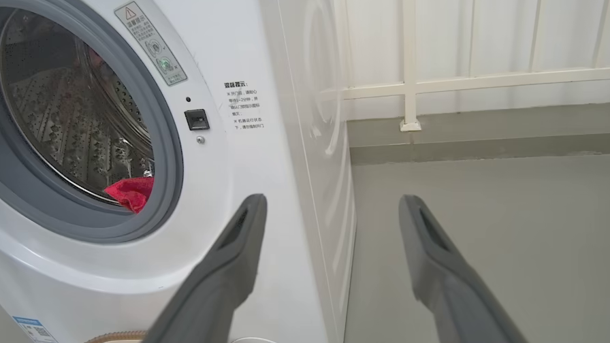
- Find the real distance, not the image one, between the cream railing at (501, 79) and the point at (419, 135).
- 34.0 cm
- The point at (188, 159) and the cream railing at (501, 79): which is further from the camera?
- the cream railing at (501, 79)
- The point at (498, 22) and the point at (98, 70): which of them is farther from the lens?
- the point at (498, 22)
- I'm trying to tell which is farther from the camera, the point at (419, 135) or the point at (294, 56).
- the point at (419, 135)
